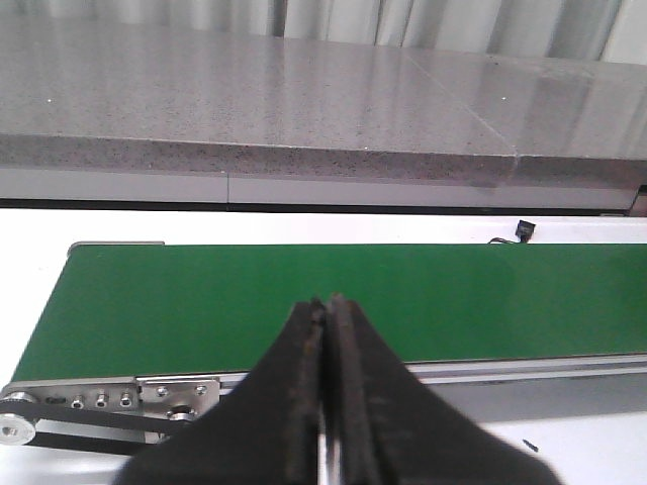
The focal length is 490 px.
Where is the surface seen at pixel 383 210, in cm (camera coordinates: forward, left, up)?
(68.3, -8.2, 1.3)

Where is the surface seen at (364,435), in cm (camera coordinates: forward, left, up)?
(6.7, -0.5, -2.9)

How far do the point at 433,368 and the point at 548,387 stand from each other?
149mm

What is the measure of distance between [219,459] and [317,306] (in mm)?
60

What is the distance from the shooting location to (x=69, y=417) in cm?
29.8

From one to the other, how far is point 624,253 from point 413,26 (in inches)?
34.53

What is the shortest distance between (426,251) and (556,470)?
20.5 centimetres

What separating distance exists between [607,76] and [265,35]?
799 mm

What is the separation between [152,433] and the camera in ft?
1.03

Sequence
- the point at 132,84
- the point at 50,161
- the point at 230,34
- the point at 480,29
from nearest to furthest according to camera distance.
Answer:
the point at 50,161, the point at 132,84, the point at 230,34, the point at 480,29

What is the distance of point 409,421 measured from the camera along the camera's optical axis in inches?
2.67

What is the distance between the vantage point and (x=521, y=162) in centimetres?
66.1

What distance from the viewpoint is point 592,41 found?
1313 mm

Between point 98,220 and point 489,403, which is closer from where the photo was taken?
point 489,403

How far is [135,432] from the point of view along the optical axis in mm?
313

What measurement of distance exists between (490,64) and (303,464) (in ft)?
4.00

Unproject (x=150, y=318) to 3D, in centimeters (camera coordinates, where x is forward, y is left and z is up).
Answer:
(36.7, 12.9, -7.3)

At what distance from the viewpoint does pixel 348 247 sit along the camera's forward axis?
47.4 centimetres

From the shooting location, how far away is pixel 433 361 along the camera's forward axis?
1.179 ft

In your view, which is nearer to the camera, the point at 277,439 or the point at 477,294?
the point at 277,439

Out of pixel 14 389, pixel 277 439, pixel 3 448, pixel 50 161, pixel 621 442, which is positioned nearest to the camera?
pixel 277 439

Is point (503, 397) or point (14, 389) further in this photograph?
point (503, 397)

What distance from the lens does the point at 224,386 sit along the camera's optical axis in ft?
1.10
